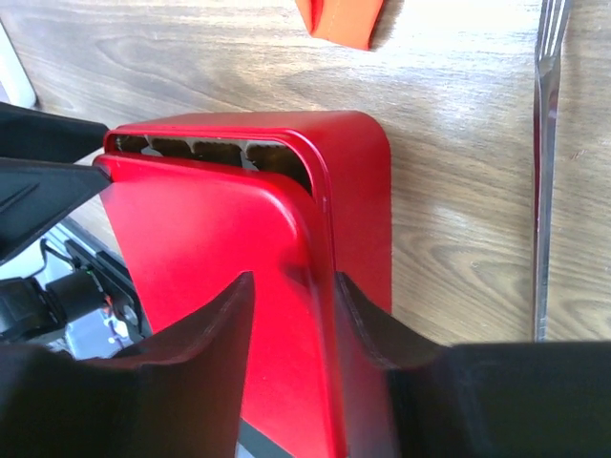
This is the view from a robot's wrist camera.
camera to pixel (364,357) distance pls
Measure in inches.
3.0 in
Where along the depth axis is pixel (525,121), counting from the camera? Measure in inches.
5.7 in
For this photo, is pixel (493,130) or pixel (81,216) closer to the camera?
pixel (493,130)
How far is pixel (81,216) located from pixel (403,47)? Measure in inches.
19.4 in
Estimate the camera's range to pixel (403,47). Measure in inches.
6.4 in
